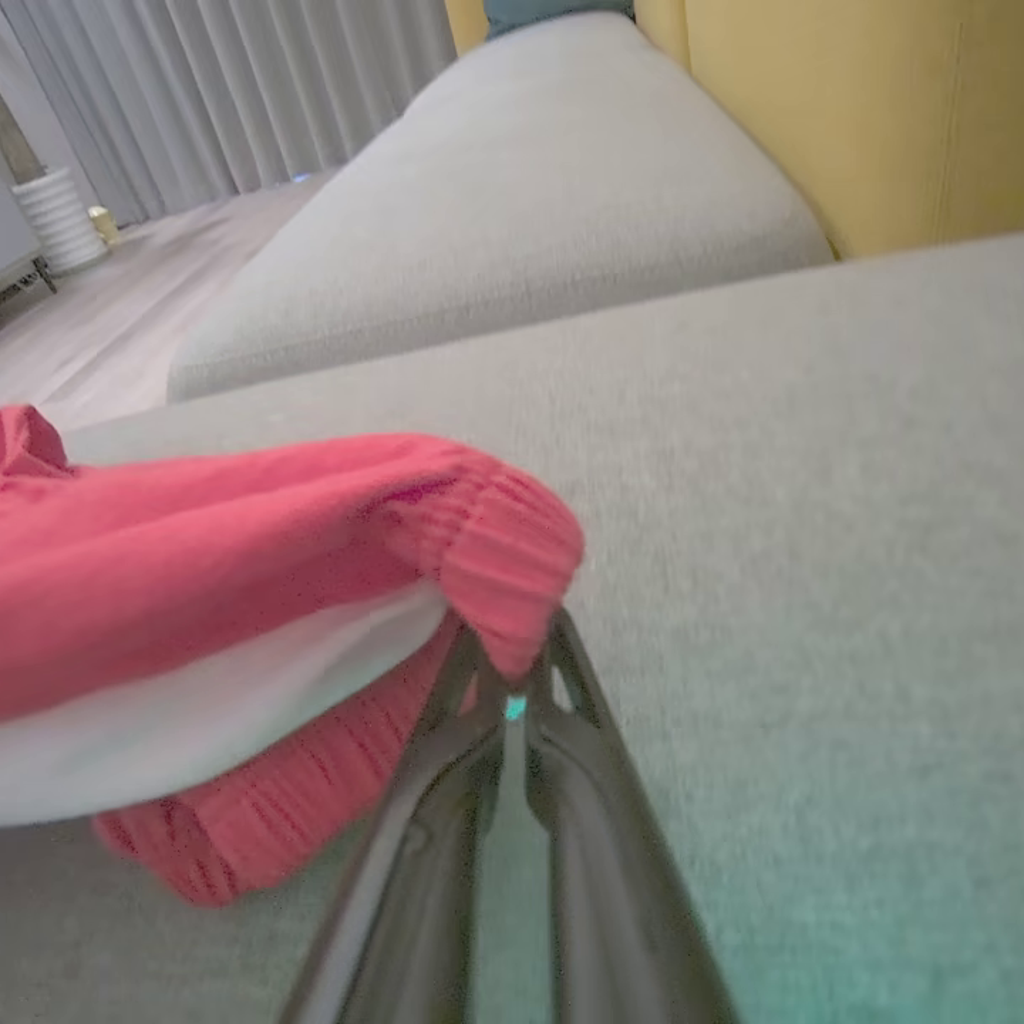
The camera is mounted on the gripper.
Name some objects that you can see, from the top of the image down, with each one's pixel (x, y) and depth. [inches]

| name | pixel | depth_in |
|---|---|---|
| grey curtain | [165, 107] | 127.3 |
| grey sofa | [565, 165] | 24.3 |
| white ribbed pot | [51, 205] | 111.0 |

